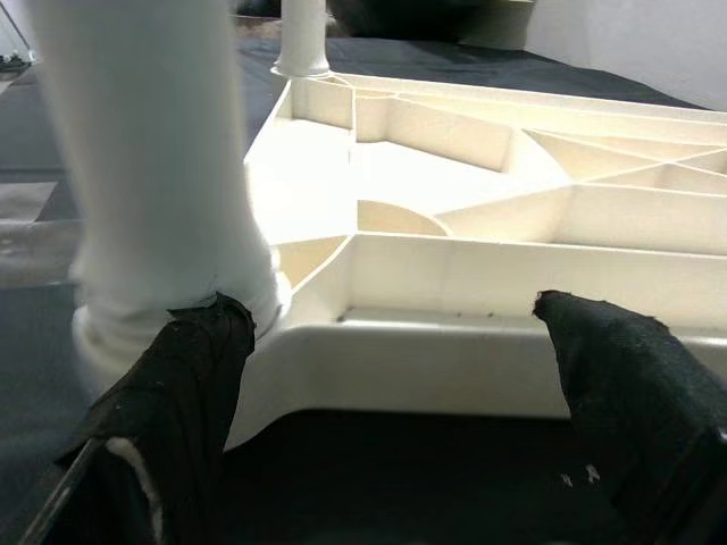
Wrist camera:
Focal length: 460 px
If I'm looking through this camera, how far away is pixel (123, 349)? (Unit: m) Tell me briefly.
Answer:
The photo places pixel (123, 349) at a depth of 0.099 metres.
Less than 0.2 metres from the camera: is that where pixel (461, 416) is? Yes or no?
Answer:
Yes.
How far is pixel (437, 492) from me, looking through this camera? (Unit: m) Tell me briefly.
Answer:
Pixel (437, 492) sits 0.127 metres from the camera.
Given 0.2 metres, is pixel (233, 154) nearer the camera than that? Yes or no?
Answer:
Yes.
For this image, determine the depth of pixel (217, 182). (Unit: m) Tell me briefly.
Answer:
The z-distance from the camera to pixel (217, 182) is 0.088 metres.
